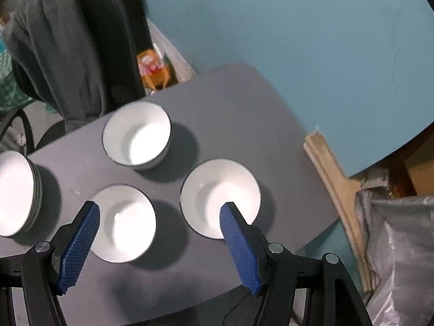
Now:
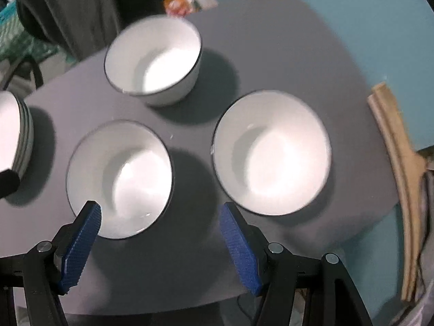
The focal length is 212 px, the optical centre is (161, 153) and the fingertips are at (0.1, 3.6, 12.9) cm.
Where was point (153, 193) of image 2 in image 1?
[142, 231]
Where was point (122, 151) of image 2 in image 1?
[117, 204]
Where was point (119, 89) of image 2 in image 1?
[114, 160]
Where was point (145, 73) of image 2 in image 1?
[130, 144]
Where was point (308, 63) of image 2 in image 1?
[254, 125]
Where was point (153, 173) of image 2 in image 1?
[141, 217]
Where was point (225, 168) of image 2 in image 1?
[191, 211]
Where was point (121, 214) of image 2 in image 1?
[118, 247]
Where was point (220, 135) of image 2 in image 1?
[185, 191]
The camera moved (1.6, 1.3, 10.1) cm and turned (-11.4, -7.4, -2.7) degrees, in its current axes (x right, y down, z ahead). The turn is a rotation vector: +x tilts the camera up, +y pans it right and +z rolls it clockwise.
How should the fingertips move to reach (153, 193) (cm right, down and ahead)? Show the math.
In image 1: (142, 231)
Lens distortion: too large to triangulate
Estimated depth ≈ 22.8 cm
Right of the camera = (x − centre x) × depth ÷ focal length = (153 − 161) × 22.8 ÷ 212 = -0.9 cm
Down from the camera = (y − centre y) × depth ÷ focal length = (193 − 153) × 22.8 ÷ 212 = 4.3 cm
From the fingertips = (right, down, depth) − fingertips = (-0.9, 4.3, 22.8) − (0.1, 3.6, 12.9) = (-1.0, 0.7, 9.9) cm
Would closing now pinch that exact spot? no
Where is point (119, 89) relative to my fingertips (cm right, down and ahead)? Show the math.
In image 1: (114, 160)
Lens distortion: too large to triangulate
Estimated depth ≈ 20.8 cm
Right of the camera ≈ -4.3 cm
Down from the camera ≈ -6.6 cm
From the fingertips = (right, down, depth) − fingertips = (-4.3, -6.6, 20.8) − (0.1, 3.6, 12.9) = (-4.4, -10.2, 7.9) cm
Would closing now pinch that exact spot? no
